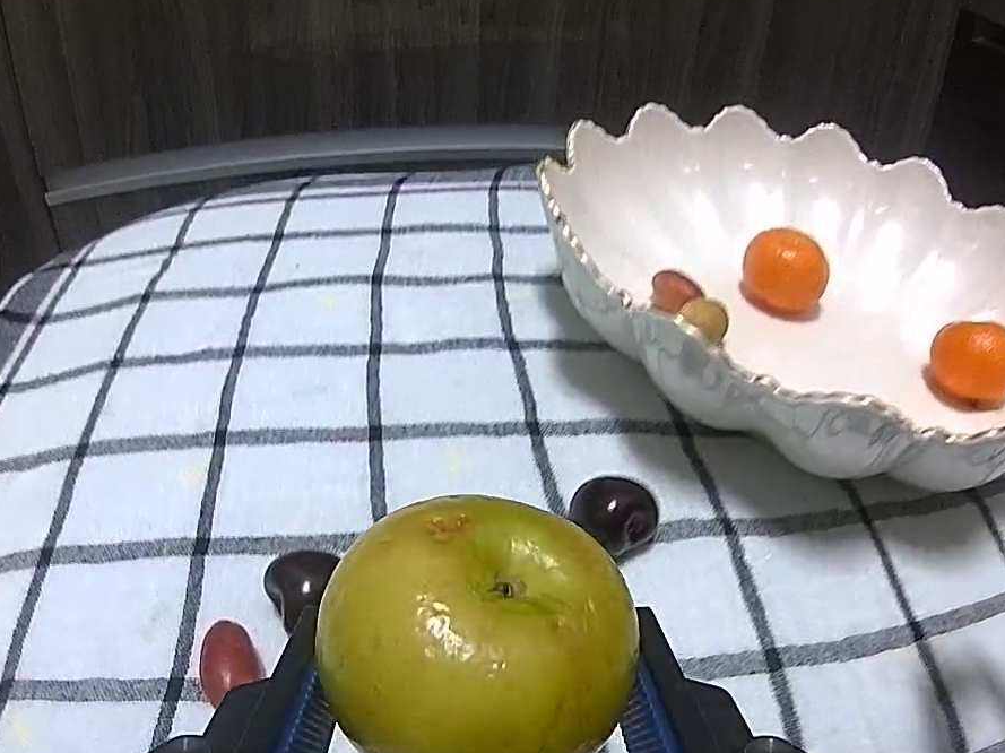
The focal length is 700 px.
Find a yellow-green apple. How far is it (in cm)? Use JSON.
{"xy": [479, 646], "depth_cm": 8.3}
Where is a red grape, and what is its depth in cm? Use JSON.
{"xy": [231, 657], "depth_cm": 18.0}
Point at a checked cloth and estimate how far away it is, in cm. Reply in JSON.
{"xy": [282, 357], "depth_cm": 29.4}
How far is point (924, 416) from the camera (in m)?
0.266
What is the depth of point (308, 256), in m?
0.354
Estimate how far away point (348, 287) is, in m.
0.333
